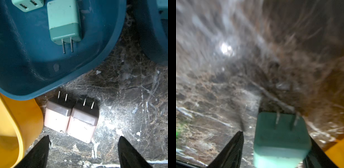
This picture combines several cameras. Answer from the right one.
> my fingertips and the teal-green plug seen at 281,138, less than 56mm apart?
Yes.
